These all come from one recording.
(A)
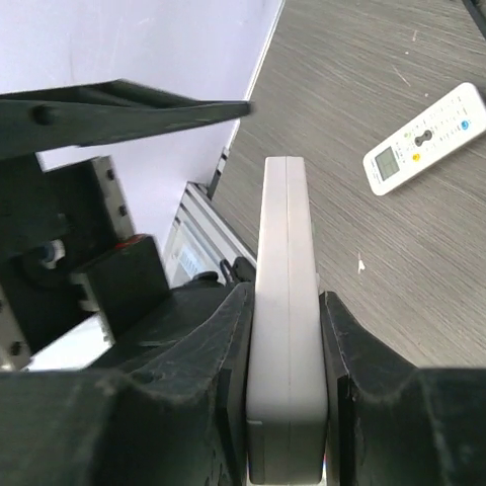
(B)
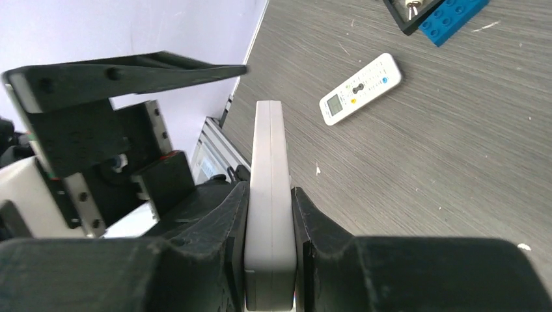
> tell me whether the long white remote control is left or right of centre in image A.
right
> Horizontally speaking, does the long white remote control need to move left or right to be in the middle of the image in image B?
left
